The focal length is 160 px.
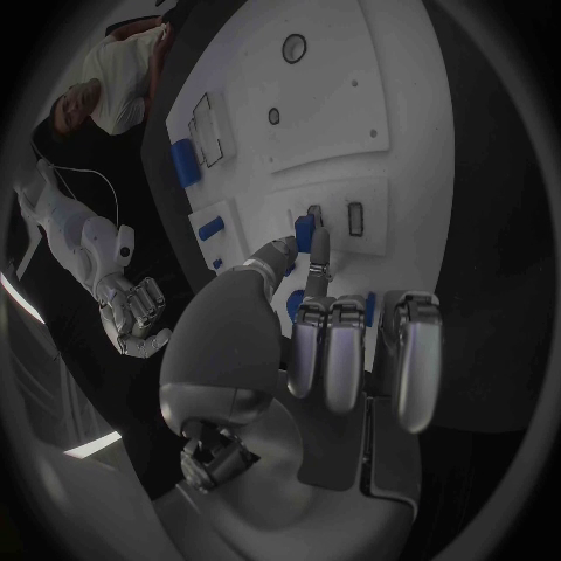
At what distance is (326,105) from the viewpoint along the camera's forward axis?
0.082m

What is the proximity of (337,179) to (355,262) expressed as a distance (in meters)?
0.061

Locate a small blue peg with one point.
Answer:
[306, 228]

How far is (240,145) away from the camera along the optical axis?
5.71 inches

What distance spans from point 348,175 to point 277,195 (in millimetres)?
67

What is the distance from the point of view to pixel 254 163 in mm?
147

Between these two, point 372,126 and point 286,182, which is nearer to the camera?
point 372,126

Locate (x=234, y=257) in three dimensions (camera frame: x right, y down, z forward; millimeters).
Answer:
(-73, -29, 230)

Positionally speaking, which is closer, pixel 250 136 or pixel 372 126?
pixel 372 126

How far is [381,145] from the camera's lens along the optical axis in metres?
0.077

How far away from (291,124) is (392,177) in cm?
8.2

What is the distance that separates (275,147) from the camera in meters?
0.120

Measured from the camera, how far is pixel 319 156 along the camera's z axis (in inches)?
4.09

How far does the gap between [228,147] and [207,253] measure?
0.560 feet

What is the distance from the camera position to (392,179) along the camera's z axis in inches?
3.47

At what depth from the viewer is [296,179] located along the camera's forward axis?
132 mm

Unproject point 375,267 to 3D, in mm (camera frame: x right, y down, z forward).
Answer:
(81, -10, 127)

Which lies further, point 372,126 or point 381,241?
point 381,241
